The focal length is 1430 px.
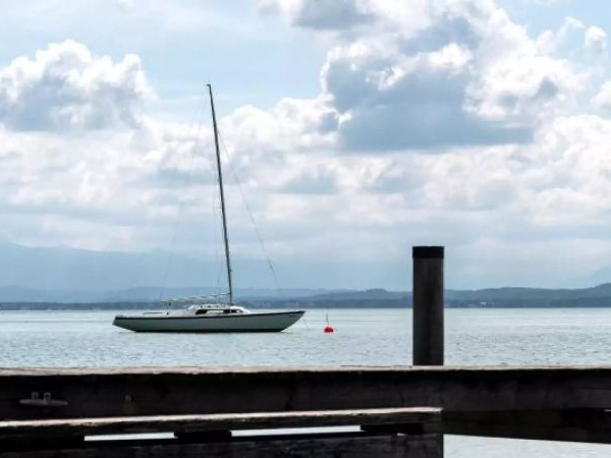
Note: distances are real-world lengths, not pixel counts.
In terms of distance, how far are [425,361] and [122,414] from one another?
4.00 metres

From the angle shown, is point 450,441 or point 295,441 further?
point 450,441

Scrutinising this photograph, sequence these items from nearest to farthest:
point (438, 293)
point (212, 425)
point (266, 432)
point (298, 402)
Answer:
point (212, 425)
point (298, 402)
point (438, 293)
point (266, 432)

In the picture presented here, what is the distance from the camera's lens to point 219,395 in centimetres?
999

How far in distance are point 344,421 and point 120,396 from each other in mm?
1652

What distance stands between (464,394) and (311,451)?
2184 millimetres

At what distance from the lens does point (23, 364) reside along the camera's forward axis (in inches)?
3093

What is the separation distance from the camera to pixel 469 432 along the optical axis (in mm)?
11568

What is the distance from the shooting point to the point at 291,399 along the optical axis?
10.2 meters

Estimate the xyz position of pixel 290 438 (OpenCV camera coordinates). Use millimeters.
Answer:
(-91, 1298, 8884)

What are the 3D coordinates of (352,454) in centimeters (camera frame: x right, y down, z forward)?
(30, 142, 901)

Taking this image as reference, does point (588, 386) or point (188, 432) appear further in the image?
point (588, 386)

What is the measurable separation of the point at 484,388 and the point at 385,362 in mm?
68980

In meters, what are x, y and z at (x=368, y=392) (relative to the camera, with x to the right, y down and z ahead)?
(0.46, 1.19, 10.44)

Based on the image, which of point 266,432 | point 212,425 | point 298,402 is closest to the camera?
point 212,425

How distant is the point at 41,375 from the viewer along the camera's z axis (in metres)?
9.57

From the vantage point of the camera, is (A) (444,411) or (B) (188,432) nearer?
(B) (188,432)

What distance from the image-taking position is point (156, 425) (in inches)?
336

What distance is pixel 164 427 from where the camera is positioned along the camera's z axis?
28.2ft

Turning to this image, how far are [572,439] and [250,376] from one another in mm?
2964

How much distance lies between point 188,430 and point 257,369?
1671 millimetres

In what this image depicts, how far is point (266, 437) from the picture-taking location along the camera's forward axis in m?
8.93

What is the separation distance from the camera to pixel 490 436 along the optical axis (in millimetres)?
11531
